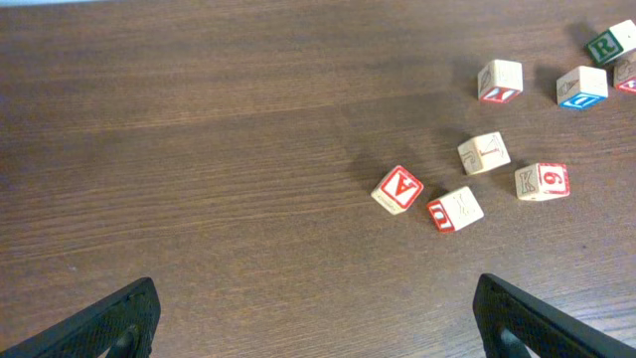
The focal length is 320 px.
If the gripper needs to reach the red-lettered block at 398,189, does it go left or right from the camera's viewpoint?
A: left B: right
B
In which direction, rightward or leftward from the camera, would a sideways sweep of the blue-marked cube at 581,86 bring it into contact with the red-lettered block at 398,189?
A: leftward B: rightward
A
